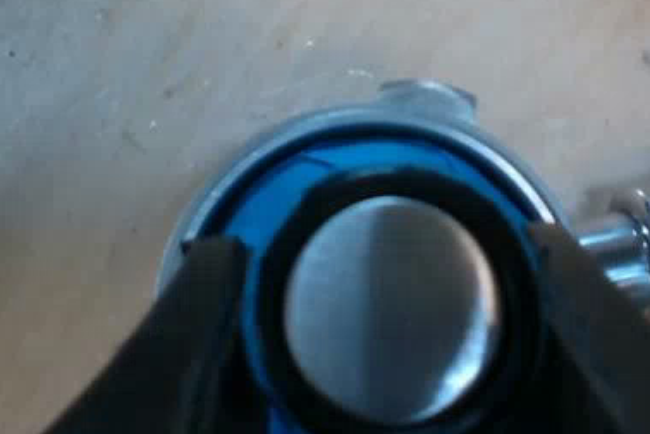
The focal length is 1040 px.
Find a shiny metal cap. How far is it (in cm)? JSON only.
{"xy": [391, 303], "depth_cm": 8.6}
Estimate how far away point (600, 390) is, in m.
0.082
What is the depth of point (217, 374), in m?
0.097
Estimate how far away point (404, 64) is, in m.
0.171
